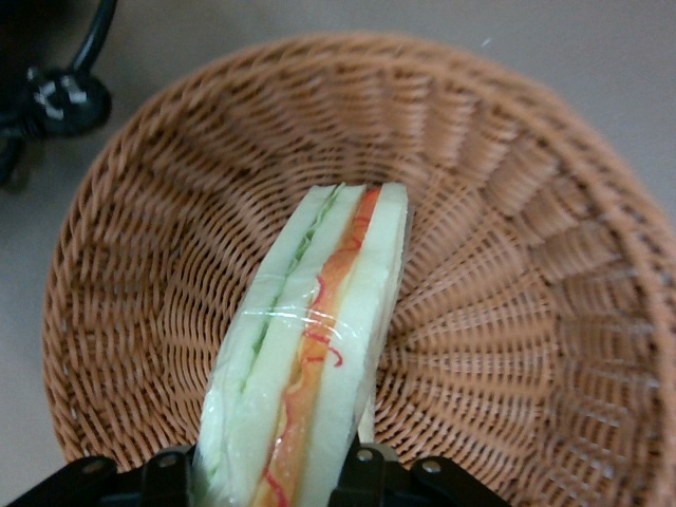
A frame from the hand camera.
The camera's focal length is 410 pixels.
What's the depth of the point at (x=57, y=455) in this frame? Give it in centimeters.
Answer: 25.4 cm
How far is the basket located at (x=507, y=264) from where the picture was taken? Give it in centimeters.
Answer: 19.2 cm
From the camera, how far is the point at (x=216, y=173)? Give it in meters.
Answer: 0.204 m
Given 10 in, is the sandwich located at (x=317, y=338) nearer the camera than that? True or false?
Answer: True
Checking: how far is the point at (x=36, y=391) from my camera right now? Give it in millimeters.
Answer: 255 mm
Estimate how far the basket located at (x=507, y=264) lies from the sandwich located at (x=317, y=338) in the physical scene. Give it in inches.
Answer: 4.2 in
